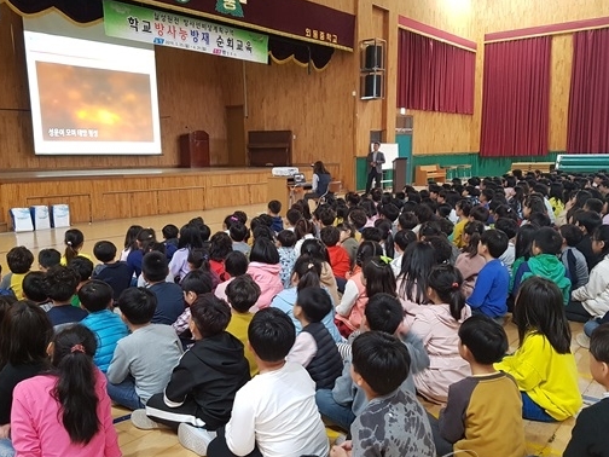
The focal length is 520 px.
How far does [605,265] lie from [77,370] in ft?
10.0

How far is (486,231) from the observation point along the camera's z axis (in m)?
3.41

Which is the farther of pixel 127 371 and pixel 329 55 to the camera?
pixel 329 55

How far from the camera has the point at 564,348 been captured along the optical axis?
2122mm

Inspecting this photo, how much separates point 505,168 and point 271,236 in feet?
42.6

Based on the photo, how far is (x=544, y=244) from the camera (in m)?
3.35

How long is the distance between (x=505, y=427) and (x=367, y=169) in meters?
10.2

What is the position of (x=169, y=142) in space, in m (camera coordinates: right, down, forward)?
(-3.24, -2.07, 12.49)

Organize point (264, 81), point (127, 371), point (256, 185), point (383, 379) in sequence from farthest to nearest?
point (264, 81)
point (256, 185)
point (127, 371)
point (383, 379)

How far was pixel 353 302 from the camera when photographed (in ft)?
9.53

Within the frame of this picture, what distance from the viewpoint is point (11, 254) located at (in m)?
3.09

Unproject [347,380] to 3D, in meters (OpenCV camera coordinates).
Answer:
(0.17, 0.60, 2.04)

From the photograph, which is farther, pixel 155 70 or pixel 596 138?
pixel 596 138

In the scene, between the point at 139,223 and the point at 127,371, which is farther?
the point at 139,223

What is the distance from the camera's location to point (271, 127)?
12784 millimetres

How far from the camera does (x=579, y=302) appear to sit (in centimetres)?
358

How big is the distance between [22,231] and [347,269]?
5.06 meters

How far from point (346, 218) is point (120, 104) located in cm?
695

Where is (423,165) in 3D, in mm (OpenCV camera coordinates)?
(3174, -1689, 13972)

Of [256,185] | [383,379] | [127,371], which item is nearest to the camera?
[383,379]

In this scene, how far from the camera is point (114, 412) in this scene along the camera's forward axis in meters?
2.43

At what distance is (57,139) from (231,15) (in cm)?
388

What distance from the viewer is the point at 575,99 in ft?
45.0
